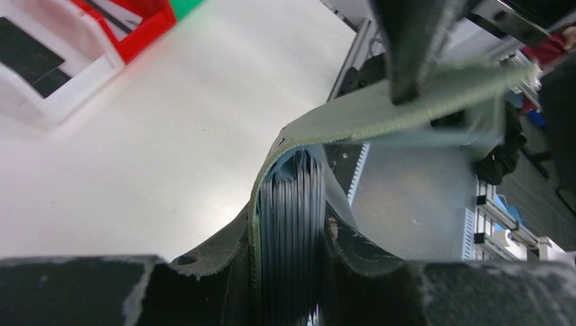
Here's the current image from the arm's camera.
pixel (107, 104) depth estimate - 41 cm.
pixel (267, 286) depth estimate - 9 cm.
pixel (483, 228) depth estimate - 77 cm.
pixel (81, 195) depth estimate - 37 cm.
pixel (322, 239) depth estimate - 10 cm.
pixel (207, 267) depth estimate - 7 cm.
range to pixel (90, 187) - 37 cm.
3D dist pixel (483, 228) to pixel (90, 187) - 87 cm.
